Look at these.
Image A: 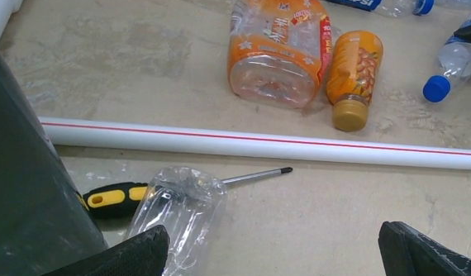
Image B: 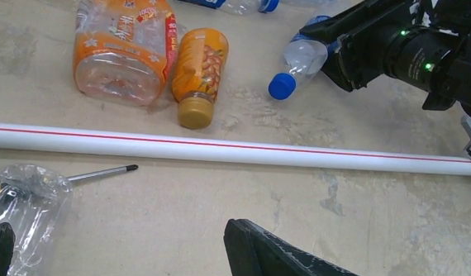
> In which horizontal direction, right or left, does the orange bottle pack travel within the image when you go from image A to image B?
left
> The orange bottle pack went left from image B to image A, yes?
no
